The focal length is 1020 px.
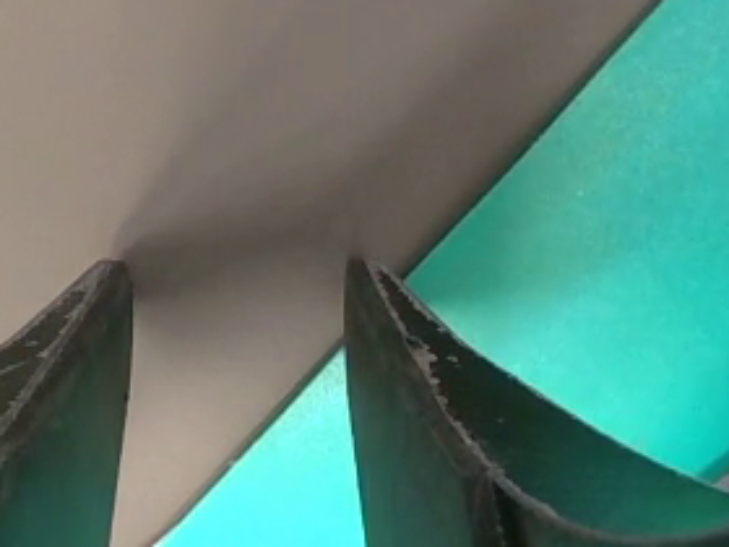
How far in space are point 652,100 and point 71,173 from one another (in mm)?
79

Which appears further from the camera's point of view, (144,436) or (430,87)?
(144,436)

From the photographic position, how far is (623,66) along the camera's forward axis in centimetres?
13.4

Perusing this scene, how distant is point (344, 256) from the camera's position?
0.485ft

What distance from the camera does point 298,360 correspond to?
159 millimetres

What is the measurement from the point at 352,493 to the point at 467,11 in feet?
0.279

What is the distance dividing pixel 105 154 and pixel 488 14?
0.054 m

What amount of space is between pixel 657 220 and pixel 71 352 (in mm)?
86

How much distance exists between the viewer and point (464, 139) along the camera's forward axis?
13.7cm

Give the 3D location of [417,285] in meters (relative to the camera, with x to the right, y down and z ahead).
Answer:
(0.008, 0.001, 0.153)

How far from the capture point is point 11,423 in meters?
0.086

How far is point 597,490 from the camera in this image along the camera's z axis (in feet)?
0.245

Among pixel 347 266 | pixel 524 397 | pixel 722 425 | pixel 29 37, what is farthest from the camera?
pixel 722 425

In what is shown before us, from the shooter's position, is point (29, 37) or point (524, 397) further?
point (29, 37)

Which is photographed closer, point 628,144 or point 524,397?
point 524,397

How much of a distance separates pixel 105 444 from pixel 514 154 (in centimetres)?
6.5

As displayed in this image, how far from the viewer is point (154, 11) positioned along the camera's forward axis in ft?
0.410

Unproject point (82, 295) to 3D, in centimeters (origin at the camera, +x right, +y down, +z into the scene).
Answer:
(-3.4, 0.3, 12.3)

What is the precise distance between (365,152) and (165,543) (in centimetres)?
8.0

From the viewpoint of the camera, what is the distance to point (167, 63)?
12.9 centimetres

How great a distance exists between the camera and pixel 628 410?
0.543 feet

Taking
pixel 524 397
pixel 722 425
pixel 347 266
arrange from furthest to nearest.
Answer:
pixel 722 425 → pixel 347 266 → pixel 524 397

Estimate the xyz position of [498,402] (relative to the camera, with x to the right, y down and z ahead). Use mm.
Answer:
(12, 11, 96)
